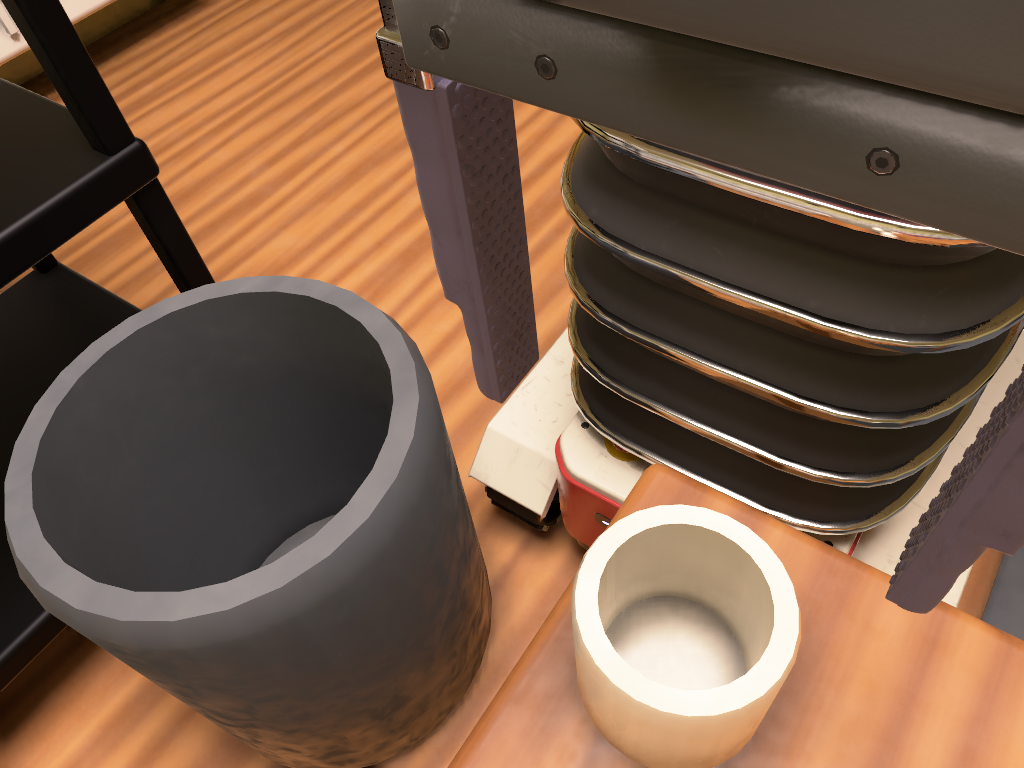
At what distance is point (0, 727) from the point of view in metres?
0.89

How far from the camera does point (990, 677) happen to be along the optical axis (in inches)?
15.62

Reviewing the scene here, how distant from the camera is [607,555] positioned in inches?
14.02

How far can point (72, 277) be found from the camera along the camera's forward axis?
1.12 meters

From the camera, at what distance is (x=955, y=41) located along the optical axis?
0.10 metres

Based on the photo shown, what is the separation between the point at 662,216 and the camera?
1.754 ft

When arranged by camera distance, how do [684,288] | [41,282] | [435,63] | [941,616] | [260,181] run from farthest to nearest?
[260,181], [41,282], [684,288], [941,616], [435,63]

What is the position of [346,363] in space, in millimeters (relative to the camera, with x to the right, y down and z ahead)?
(-158, -20, 740)

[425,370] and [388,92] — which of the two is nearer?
[425,370]

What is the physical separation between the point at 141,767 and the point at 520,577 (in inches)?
18.37

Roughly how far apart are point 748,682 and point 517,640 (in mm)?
614

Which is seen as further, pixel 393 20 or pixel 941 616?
pixel 941 616

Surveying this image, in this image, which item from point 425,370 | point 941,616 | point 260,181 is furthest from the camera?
point 260,181

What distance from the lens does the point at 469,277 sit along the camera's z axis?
0.722ft

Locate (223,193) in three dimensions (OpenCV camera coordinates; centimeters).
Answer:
(-55.2, -36.5, 148.1)

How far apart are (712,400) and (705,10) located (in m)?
0.55

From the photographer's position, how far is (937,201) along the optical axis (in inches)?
4.41

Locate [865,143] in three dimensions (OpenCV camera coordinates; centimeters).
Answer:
(5.1, -3.5, 11.2)

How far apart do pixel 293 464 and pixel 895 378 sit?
63.9cm

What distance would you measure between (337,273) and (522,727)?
1.02 meters

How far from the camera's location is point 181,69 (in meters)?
1.79

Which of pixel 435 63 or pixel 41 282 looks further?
pixel 41 282

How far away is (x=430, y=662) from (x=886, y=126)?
0.69 meters
